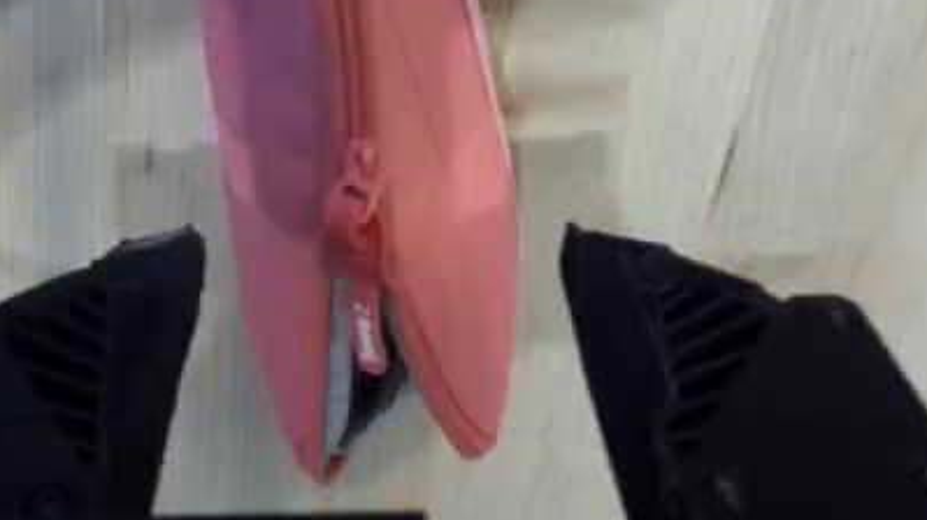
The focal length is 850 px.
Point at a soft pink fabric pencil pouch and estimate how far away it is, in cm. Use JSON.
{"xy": [363, 156], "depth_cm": 20.4}
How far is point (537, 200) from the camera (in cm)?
31.7
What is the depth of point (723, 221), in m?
0.325
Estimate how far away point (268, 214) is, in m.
0.236
